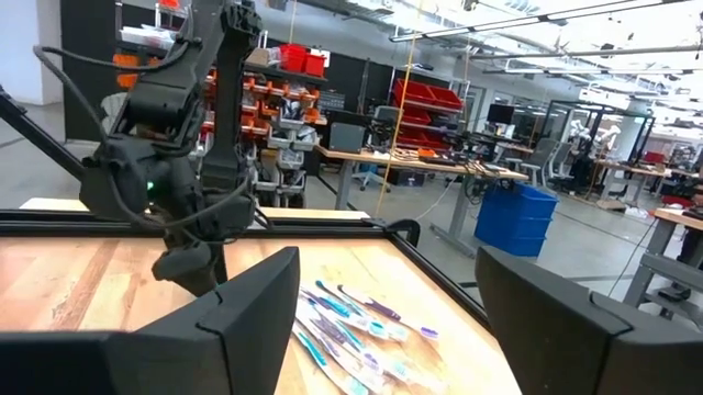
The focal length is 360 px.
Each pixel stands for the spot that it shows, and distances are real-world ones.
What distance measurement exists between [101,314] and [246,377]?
47.5cm

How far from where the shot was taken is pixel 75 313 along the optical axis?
42.3 centimetres

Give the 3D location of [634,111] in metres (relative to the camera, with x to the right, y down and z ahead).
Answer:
(4.238, -1.325, 5.277)

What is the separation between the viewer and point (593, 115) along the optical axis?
5.469 meters

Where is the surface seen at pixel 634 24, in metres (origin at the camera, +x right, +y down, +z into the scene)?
(3.810, -2.368, 4.747)

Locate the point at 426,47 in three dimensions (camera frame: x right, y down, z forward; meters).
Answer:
(1.165, -2.398, 5.579)

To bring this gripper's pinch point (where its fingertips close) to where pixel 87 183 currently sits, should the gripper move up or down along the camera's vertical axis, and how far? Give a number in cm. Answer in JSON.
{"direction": "up", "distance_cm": 3.3}

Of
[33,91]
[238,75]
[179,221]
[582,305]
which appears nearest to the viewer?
[582,305]

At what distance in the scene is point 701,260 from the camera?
2.029m

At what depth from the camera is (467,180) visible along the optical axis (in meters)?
3.105

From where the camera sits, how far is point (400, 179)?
5164 mm

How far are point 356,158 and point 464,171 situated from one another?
92.4cm

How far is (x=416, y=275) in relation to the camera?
68.2cm

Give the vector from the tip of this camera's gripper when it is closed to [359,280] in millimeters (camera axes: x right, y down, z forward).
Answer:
(1, 125, 516)

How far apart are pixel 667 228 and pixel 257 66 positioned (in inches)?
107.83

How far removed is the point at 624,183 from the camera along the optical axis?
17.936 ft

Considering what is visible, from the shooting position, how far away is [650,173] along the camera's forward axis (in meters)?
5.109

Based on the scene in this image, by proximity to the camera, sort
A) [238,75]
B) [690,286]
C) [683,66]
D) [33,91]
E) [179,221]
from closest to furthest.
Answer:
[179,221] < [238,75] < [690,286] < [33,91] < [683,66]

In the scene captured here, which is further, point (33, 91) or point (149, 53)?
point (33, 91)

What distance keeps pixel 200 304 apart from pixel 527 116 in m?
6.307

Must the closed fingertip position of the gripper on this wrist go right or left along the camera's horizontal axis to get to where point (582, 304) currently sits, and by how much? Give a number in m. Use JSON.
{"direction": "right", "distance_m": 0.034}

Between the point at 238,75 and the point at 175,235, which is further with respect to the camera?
the point at 238,75

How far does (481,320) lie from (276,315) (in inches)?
21.57

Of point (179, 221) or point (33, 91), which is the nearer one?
point (179, 221)

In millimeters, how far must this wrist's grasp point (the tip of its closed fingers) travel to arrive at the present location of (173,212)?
365

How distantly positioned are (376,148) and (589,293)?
2.722m

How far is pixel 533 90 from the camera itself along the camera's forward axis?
18.602 ft
